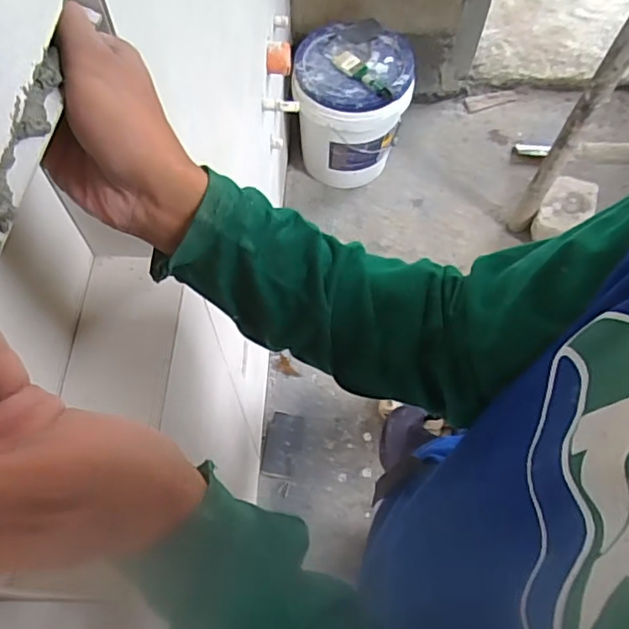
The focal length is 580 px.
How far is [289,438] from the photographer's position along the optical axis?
1394mm

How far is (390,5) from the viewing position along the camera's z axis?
5.577 ft

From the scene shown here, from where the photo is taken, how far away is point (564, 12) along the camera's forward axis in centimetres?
215.4

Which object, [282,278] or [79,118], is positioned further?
[282,278]

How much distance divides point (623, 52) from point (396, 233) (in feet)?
2.31

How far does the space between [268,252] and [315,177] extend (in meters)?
1.47

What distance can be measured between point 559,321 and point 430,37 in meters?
1.64

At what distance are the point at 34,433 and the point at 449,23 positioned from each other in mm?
1820

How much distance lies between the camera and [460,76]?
6.233 feet

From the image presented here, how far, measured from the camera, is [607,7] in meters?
2.18

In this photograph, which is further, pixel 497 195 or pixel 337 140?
pixel 497 195

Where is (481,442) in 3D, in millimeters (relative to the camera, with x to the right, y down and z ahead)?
(103, 80, 368)

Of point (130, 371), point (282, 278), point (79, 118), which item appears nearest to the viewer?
point (79, 118)

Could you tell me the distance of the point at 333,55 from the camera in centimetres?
152.4

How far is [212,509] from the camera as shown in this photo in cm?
22.8

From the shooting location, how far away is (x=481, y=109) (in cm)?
197.6

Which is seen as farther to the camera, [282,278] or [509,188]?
[509,188]

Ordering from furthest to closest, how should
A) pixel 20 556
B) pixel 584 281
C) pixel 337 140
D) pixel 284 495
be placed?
pixel 337 140
pixel 284 495
pixel 584 281
pixel 20 556

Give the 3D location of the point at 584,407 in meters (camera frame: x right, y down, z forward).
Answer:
(0.122, 0.042, 0.273)

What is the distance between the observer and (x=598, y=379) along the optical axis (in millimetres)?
271

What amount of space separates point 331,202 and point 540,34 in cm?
104.2

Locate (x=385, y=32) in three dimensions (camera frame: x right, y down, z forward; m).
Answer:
(0.188, -0.768, 1.577)

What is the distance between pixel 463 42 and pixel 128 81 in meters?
1.75
